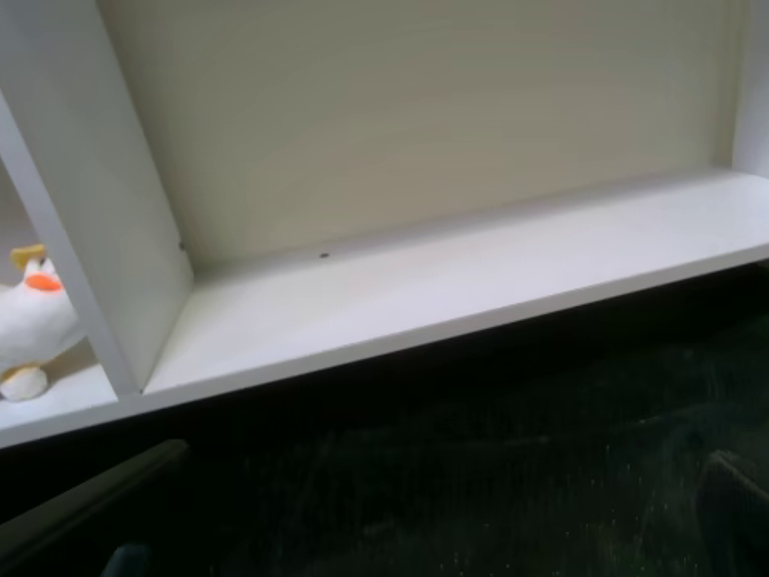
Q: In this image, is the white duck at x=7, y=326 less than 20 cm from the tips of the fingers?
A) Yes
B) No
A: B
